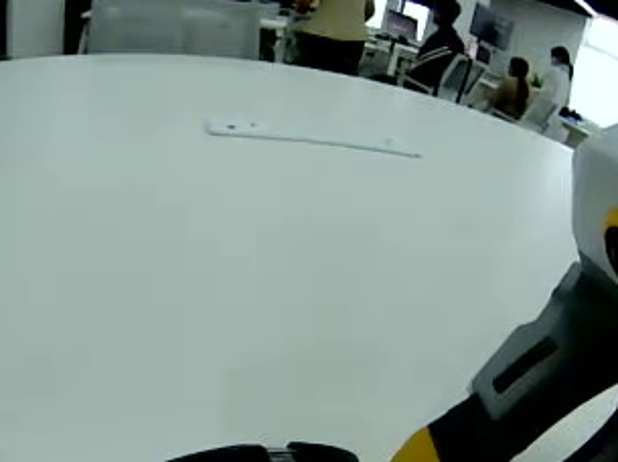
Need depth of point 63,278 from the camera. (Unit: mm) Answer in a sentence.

Looking through the camera, point 63,278 is about 228 millimeters away.

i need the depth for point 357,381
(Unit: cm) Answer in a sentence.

The camera is separated from point 357,381 by 21.1 centimeters.

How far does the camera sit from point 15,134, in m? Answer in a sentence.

The estimated depth of point 15,134 from the camera is 0.400 meters.

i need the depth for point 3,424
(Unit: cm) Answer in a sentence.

From the lens, point 3,424 is about 14.0 centimeters away.

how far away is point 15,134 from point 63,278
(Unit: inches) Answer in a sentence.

Point 15,134 lies at a distance from point 63,278 of about 11.4 inches.

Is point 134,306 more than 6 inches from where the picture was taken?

Yes

